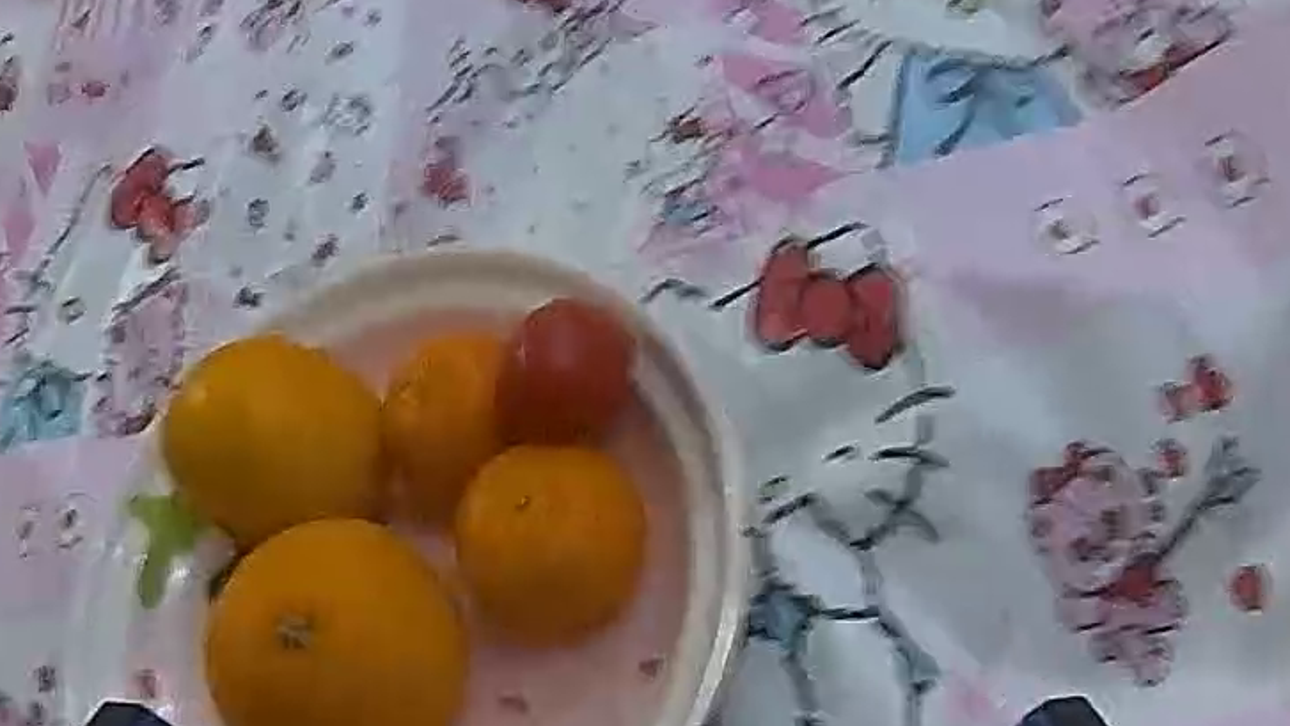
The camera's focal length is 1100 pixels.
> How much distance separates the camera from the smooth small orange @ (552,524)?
Roughly 239 mm.
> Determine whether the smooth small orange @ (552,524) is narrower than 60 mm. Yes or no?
yes
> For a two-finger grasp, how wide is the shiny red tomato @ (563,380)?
31 mm or so.
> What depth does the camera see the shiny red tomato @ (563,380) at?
248 mm, roughly.
